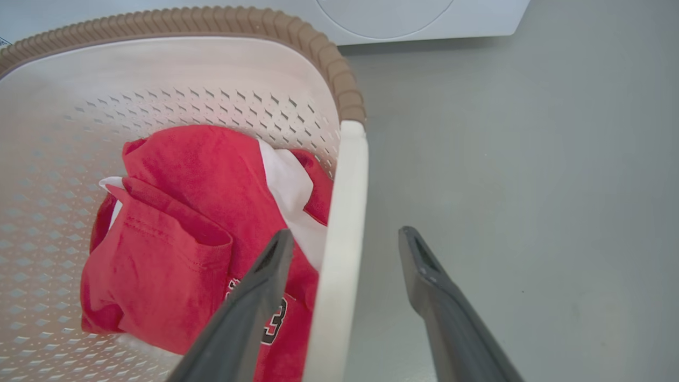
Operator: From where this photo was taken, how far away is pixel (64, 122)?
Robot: 20.9 cm.
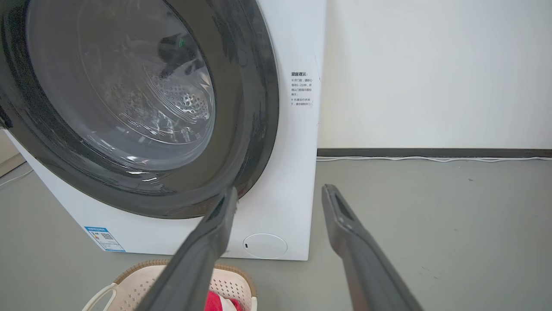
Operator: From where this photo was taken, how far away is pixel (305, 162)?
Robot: 39.6 cm.
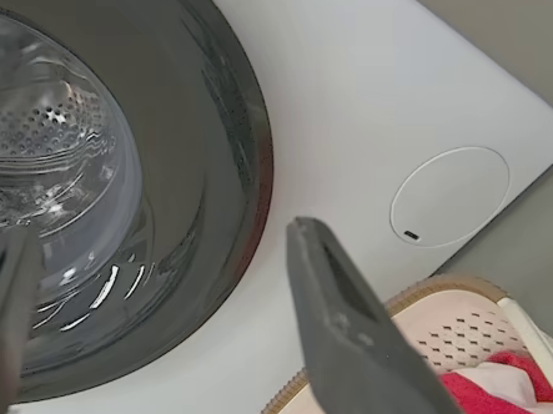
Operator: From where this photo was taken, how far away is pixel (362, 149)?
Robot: 56.4 cm.
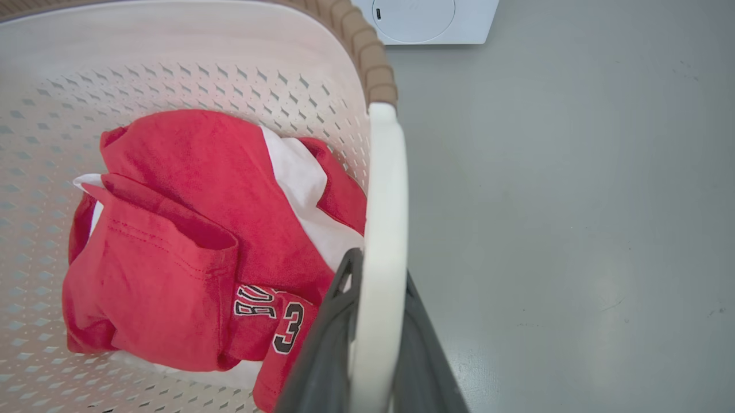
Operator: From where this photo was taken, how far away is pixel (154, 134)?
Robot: 16.2 cm.
